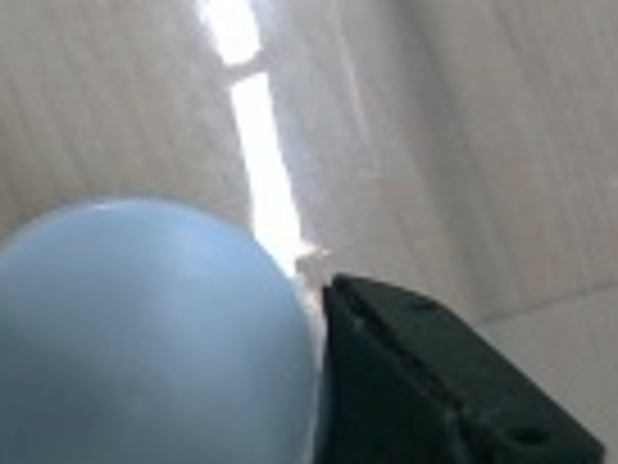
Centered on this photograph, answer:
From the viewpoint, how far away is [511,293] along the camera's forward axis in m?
0.19

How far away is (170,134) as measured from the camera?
0.17 m

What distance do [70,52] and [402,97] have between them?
0.06 meters

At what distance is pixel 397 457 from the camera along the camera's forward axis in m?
0.09

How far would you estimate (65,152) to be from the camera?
0.17 metres

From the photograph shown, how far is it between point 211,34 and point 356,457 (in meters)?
0.10

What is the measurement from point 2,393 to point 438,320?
41 millimetres

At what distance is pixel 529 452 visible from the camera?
7.7 cm

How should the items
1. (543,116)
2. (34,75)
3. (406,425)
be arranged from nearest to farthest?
(406,425) → (34,75) → (543,116)

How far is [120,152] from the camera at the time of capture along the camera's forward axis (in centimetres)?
16.8

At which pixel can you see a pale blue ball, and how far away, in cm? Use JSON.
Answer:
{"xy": [134, 375], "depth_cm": 8.8}

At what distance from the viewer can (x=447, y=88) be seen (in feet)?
0.59

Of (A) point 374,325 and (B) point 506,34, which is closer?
(A) point 374,325

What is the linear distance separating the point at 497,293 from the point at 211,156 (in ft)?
0.18

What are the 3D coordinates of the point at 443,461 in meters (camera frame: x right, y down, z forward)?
(0.010, 0.018, 0.082)

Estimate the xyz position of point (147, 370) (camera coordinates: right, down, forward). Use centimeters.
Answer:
(-1.4, 1.2, 8.8)

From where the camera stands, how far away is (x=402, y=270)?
0.18 meters

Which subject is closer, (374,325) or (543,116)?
(374,325)
